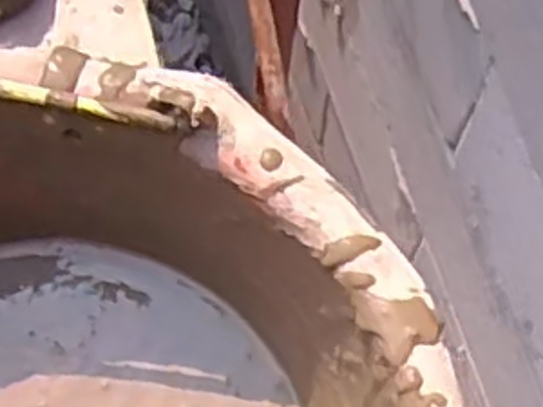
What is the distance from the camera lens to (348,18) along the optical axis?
3.999 feet

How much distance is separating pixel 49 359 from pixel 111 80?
130 millimetres

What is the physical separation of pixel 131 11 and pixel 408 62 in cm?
51.7

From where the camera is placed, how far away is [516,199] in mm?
855

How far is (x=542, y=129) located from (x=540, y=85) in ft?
0.115

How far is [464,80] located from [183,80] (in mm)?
585

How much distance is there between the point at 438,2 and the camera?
91.0cm

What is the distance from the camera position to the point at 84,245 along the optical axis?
1.395 ft

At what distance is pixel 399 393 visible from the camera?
1.077 feet

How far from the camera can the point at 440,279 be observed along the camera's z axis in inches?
45.43

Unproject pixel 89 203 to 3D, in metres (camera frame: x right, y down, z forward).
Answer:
(-0.073, 0.000, 0.409)

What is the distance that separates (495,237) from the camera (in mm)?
931

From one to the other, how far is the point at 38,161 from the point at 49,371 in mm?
90

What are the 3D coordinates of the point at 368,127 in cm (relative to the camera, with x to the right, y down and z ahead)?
(11.7, -9.1, 125.0)

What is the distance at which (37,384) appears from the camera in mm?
413

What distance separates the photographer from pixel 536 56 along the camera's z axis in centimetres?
74.4

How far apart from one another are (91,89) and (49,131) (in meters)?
0.024

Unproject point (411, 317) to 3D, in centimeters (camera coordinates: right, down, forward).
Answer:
(4.6, 3.7, 33.1)
